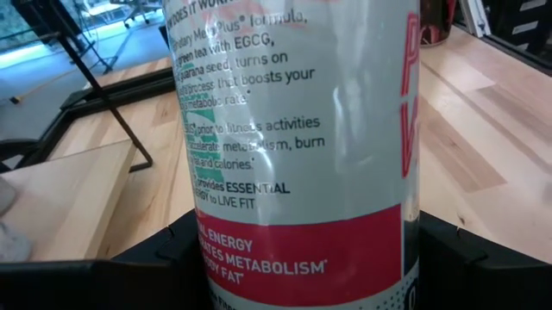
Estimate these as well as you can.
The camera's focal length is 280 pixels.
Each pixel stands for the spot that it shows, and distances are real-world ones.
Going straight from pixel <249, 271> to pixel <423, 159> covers 269 millimeters.
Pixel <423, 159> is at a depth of 281 millimeters.
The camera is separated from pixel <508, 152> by 264 millimeters.
